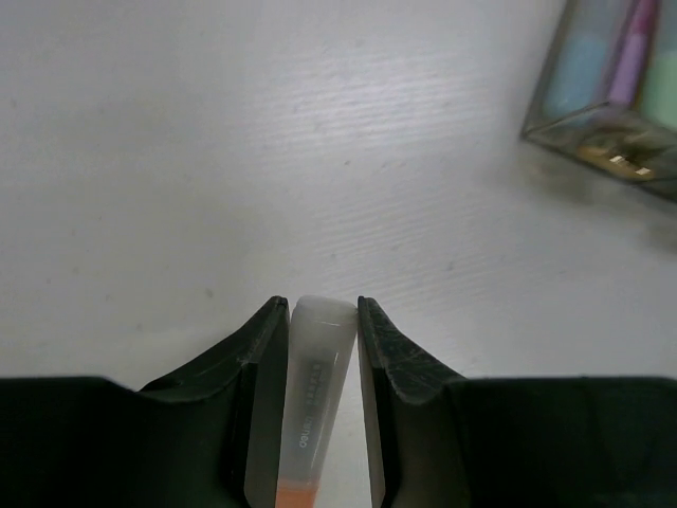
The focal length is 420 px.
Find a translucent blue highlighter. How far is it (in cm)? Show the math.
Location: (588, 50)
Edges: (560, 52), (613, 67)
Span in the image = sqrt((613 - 560)^2 + (67 - 52)^2) = 55 px
True span: about 2.9 cm
Depth = focal length * true span / span in the image = 420 * 2.9 / 55 = 22.1 cm
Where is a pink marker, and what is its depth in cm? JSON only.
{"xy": [642, 23], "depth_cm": 22.6}
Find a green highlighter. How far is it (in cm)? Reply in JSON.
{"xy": [659, 94], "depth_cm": 21.1}
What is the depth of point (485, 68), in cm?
23.3
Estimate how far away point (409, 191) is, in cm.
23.0
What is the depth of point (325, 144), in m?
0.222
